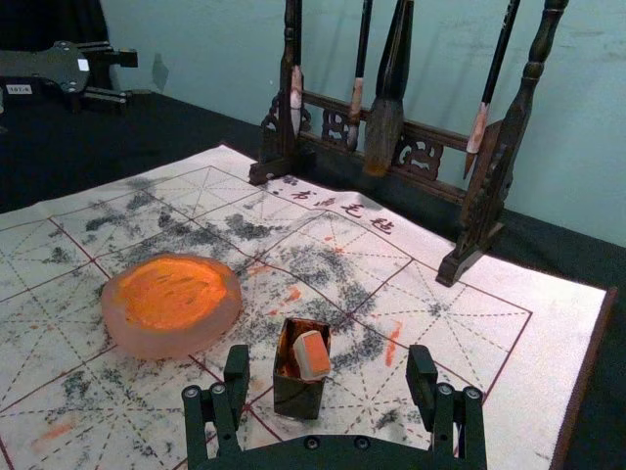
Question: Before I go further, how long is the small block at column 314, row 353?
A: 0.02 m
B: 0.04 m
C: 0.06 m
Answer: A

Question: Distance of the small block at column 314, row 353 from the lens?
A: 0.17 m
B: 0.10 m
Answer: A

